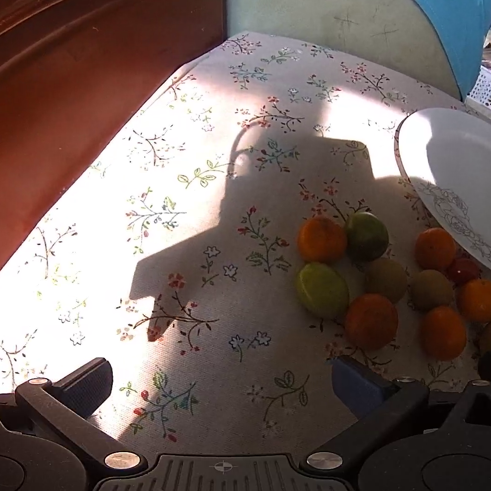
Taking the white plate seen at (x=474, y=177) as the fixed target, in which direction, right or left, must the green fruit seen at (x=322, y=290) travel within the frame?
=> right
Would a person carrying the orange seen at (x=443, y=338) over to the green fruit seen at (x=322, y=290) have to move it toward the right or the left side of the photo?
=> left
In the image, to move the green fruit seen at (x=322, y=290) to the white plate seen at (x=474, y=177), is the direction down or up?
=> up
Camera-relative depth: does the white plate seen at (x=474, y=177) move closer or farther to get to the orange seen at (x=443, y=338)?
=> closer
